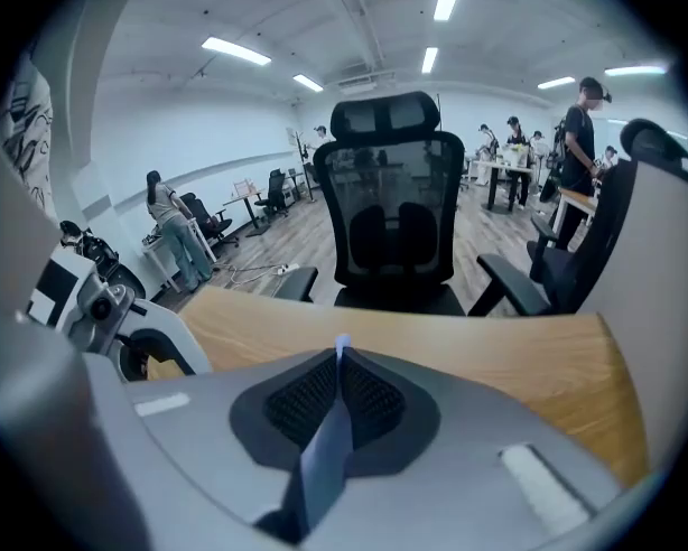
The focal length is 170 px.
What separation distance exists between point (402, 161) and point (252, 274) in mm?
1878

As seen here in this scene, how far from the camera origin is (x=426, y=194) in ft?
1.700

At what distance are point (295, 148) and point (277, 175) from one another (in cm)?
213.1

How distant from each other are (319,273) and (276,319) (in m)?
1.406

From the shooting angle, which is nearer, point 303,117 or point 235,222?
point 235,222

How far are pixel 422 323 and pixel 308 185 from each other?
198.68 inches

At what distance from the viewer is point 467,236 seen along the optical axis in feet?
5.652

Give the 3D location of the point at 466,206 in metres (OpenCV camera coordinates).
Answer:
(2.131, -1.168, 2.442)

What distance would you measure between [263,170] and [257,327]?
4.860m

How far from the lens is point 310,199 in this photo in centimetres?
438.9

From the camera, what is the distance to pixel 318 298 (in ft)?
4.502

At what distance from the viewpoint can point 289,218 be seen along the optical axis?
11.106 feet

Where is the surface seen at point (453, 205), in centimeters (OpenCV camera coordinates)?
(38.4, -24.1, 50.9)

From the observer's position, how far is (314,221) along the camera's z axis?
2.941m

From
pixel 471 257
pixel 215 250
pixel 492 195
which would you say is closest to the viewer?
pixel 471 257

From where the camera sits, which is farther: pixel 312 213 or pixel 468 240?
pixel 312 213

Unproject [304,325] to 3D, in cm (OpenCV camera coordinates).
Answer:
(-5.7, 7.2, 23.5)

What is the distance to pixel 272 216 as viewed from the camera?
3.783 m

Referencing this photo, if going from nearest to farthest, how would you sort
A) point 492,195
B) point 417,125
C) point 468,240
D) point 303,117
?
point 417,125 < point 468,240 < point 492,195 < point 303,117

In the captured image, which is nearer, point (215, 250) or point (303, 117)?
point (215, 250)

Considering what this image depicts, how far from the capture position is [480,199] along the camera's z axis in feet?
8.704

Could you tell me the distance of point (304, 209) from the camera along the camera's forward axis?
370.8 centimetres

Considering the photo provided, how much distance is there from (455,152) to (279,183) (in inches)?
154.23
